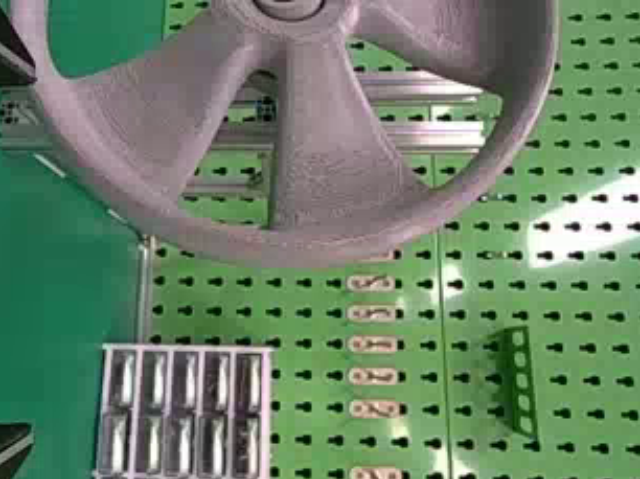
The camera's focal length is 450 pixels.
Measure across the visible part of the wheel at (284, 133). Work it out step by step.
Physical size ≈ 22.7 cm
Endpoints: (53, 133), (526, 133)
Size in pixels = 526 - 53 = 473 px
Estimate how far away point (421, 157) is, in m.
0.79
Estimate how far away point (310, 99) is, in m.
0.23
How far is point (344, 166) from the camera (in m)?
0.24
